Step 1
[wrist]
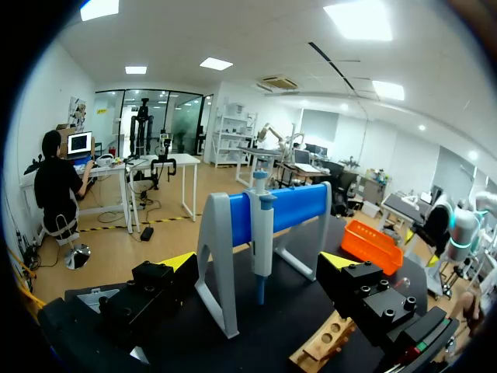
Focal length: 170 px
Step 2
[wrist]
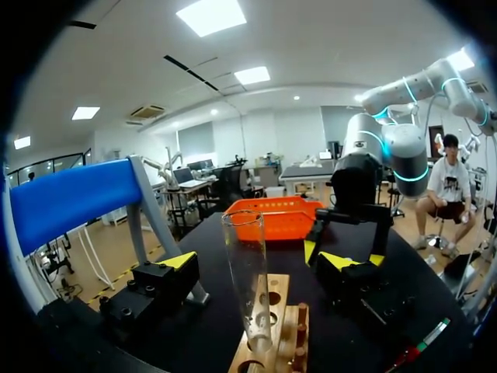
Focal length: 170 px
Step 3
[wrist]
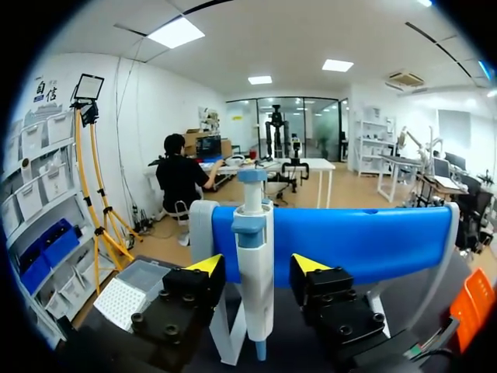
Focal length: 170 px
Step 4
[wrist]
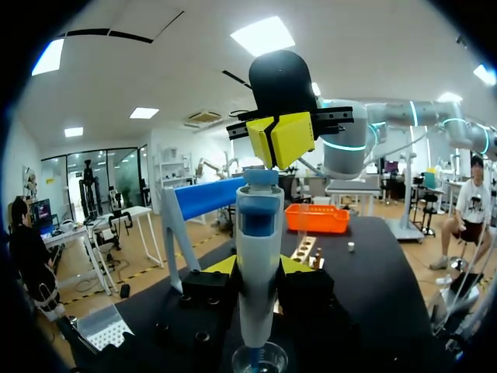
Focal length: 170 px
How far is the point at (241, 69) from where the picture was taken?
2.01 meters
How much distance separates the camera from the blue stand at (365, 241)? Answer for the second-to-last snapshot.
0.11 meters
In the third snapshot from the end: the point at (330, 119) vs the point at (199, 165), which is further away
The point at (199, 165)
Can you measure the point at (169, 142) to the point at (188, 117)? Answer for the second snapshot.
1.68 meters
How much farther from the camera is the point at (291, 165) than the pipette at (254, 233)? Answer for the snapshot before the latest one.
1.46 meters
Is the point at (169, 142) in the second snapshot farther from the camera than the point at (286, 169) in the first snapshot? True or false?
True
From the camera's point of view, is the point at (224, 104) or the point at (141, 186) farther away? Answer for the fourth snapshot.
The point at (141, 186)
